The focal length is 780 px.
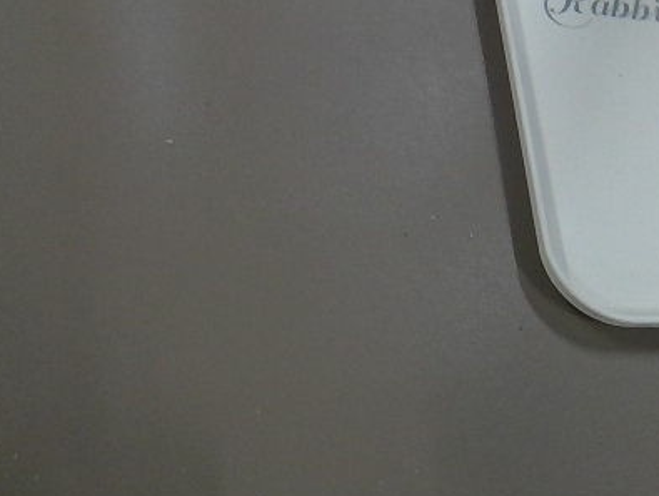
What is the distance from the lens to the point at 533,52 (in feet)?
1.22

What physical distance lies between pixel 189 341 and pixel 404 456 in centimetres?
8.8

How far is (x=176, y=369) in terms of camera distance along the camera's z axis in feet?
0.91

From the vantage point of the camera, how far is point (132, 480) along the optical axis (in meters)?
0.26

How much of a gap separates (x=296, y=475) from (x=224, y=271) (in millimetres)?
81

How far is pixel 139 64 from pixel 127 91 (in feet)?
0.05

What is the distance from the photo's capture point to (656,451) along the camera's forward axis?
0.29 metres

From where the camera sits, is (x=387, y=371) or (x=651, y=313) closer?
(x=387, y=371)

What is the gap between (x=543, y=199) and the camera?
33.5 cm

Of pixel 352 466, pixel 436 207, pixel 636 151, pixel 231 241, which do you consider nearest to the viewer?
pixel 352 466

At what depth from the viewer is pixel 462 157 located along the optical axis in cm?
34.1

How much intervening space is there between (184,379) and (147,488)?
0.129 feet

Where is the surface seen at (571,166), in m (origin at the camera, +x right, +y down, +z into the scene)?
(0.108, -0.037, 0.347)

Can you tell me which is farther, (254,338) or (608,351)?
(608,351)

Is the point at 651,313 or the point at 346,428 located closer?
the point at 346,428

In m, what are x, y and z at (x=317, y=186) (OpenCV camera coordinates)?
(-0.005, -0.025, 0.320)

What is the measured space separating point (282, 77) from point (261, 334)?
0.387 ft

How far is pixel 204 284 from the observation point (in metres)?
0.29

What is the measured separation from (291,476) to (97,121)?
158mm

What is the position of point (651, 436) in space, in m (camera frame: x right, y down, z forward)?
(0.127, 0.074, 0.298)

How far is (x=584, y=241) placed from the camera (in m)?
0.33

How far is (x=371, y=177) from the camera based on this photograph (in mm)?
327

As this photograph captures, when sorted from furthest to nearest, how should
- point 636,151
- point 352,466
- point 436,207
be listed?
1. point 636,151
2. point 436,207
3. point 352,466
